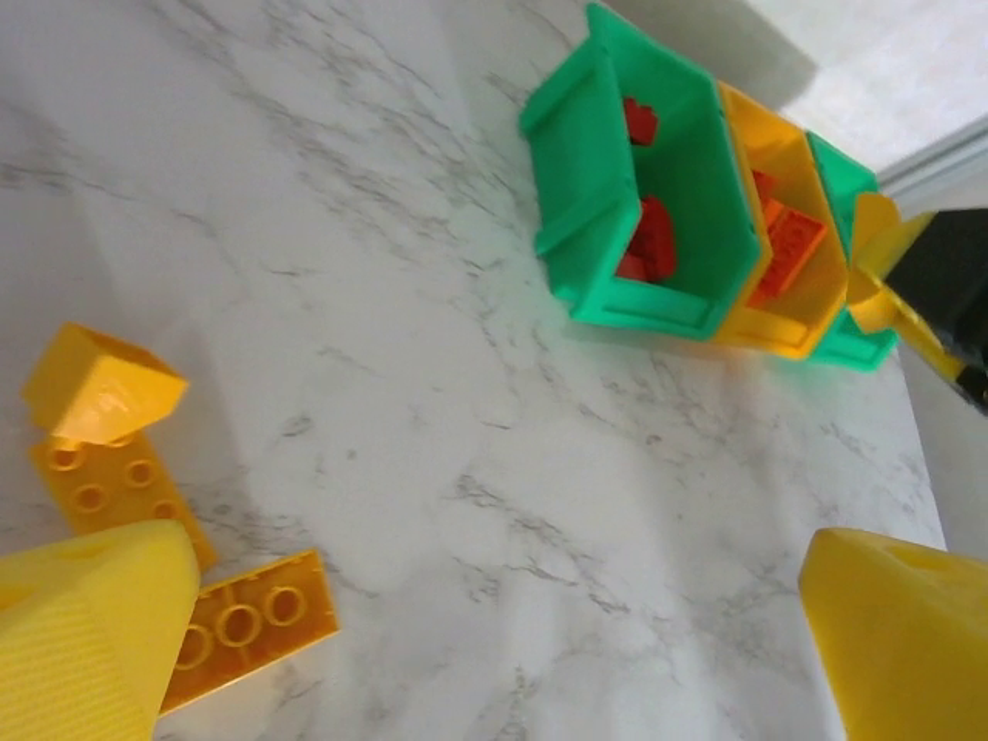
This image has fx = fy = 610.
**Question:** To center the yellow-orange studded plastic brick at pixel 263,616 on the gripper's axis, what sideways and vertical motion is required (cm)?
**Answer:** Adjust 8.2 centimetres left and 10.5 centimetres down.

**Question:** left or right to line up w/ the yellow bin at pixel 788,324?
**Answer:** The answer is right.

**Question:** How deep is the yellow bin at pixel 788,324 relative to the fingertips, in the gripper's pointing direction (cm)?
**Answer:** About 33.2 centimetres along the axis.

